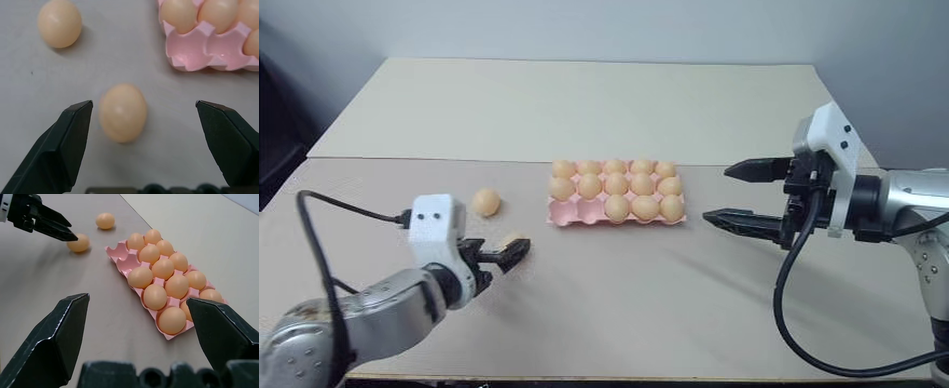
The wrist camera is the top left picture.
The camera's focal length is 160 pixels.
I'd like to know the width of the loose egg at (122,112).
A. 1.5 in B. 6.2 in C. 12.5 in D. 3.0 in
A.
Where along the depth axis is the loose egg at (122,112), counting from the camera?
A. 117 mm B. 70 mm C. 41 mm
A.
